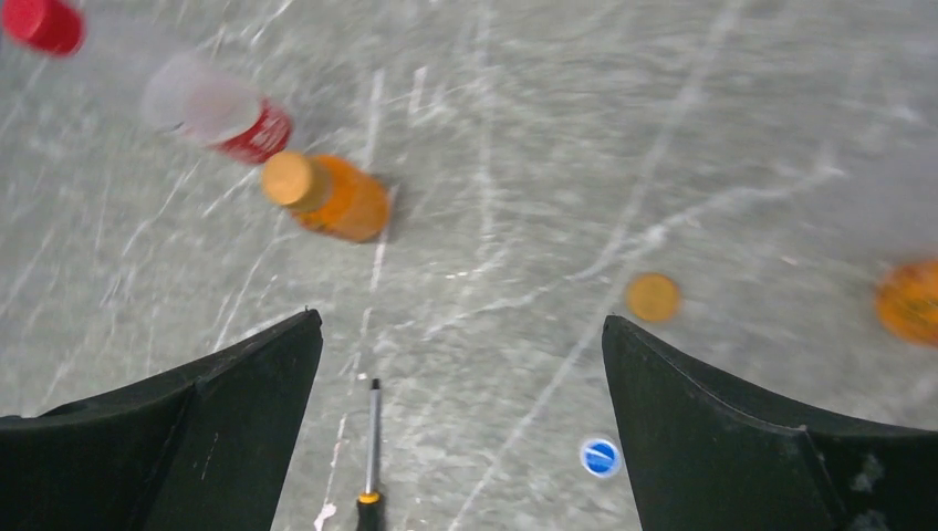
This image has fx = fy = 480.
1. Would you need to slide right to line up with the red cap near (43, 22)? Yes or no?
No.
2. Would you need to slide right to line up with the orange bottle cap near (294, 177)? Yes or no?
No.
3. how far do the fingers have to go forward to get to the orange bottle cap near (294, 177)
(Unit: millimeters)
174 millimeters.
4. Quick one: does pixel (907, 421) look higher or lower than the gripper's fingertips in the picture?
Lower.
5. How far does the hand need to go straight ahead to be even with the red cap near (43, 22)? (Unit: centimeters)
16.6 centimeters.
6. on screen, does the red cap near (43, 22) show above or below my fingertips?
Above.
